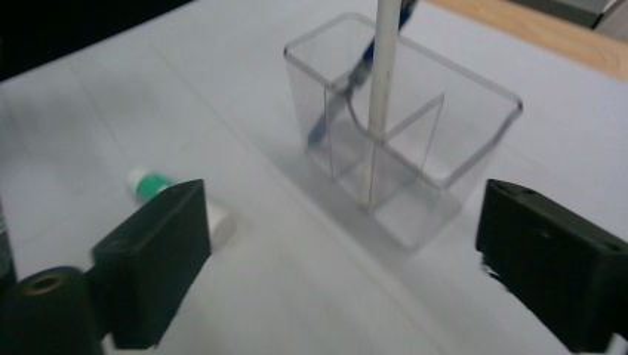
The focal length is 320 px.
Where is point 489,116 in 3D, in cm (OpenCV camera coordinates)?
(9.7, -3.3, 17.6)

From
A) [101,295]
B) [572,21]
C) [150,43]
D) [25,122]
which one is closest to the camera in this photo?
[101,295]

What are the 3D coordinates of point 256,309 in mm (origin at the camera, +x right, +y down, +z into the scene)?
(-37, 88, 212)

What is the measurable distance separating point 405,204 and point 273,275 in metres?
0.10

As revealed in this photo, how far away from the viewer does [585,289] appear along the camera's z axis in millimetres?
63

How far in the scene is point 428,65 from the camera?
19.4cm

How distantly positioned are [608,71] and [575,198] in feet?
0.63

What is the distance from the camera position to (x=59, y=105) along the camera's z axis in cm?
35.2

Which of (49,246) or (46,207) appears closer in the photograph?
(49,246)

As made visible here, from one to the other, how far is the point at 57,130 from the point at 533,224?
411 mm

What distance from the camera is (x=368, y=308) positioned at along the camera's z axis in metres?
0.20

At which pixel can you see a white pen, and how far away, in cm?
[381,89], 18.1 cm

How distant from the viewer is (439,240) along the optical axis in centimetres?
22.7

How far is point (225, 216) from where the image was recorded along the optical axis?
0.751 ft

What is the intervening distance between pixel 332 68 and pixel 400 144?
0.08 m

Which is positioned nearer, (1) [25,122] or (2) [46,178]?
(2) [46,178]

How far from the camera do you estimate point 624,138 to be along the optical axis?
0.26 m

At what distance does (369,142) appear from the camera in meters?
0.18
